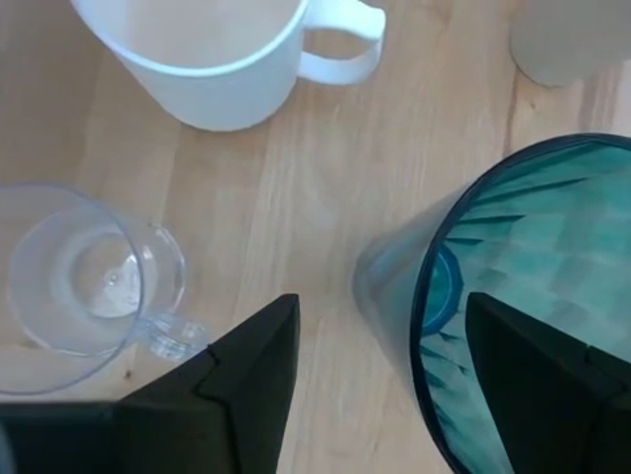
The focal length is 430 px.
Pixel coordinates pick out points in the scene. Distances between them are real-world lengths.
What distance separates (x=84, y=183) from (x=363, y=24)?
0.527 ft

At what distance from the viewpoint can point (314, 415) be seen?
231 millimetres

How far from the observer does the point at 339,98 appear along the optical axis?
240 millimetres

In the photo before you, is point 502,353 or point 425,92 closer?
point 502,353

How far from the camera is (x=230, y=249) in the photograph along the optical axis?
0.231 metres

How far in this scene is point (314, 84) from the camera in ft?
0.783

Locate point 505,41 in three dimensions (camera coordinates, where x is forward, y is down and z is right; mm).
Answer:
(250, -118, 115)

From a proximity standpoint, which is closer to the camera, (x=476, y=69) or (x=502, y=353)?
(x=502, y=353)

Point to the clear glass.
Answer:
[82, 285]

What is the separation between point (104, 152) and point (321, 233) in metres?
0.120

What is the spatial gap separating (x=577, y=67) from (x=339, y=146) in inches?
5.50

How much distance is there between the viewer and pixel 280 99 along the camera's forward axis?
0.217 meters

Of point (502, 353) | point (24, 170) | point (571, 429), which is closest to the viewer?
point (571, 429)

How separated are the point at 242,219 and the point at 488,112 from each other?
15.6 cm

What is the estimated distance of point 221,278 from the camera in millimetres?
230

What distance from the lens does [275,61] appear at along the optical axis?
162 millimetres

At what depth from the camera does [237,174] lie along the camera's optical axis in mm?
233

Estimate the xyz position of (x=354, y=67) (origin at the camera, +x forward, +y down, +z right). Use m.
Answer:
(0.200, -0.079, 0.019)
